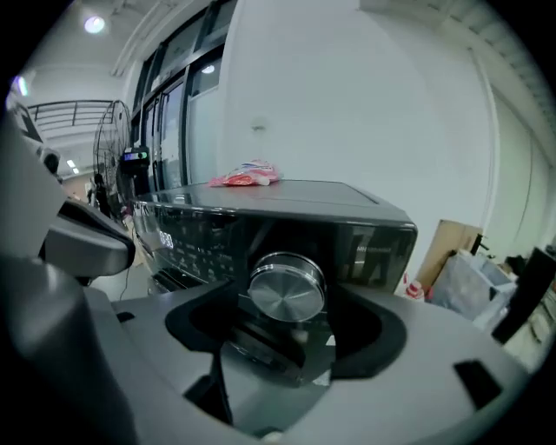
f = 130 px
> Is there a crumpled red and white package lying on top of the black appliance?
Yes, there is.
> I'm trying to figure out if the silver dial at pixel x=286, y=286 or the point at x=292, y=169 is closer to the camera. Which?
Between the point at x=292, y=169 and the silver dial at pixel x=286, y=286, the nearer to the camera turns out to be the silver dial at pixel x=286, y=286.
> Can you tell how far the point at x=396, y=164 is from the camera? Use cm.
Seen from the camera, the point at x=396, y=164 lies at a depth of 57.7 cm.
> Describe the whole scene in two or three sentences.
A gripper with dark fingertips is positioned in front of a boxy black appliance, seen through a wide-angle lens with dark corners. Behind it is a plain pale wall, with tall dark-framed glass panels and a fan to the left. Boxes and other clutter sit on the right side of the bright indoor space.
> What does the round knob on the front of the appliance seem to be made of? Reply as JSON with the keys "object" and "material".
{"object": "round knob", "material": "metal"}
